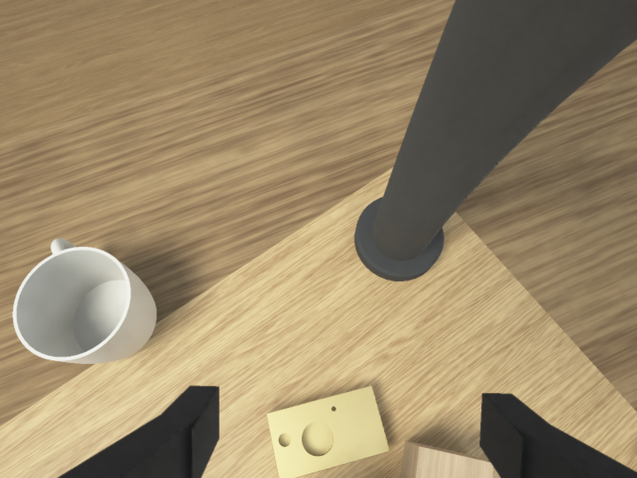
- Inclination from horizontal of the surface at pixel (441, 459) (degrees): 0
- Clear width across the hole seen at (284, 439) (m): 0.01
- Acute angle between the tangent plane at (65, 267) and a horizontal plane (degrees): 89
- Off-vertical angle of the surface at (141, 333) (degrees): 6
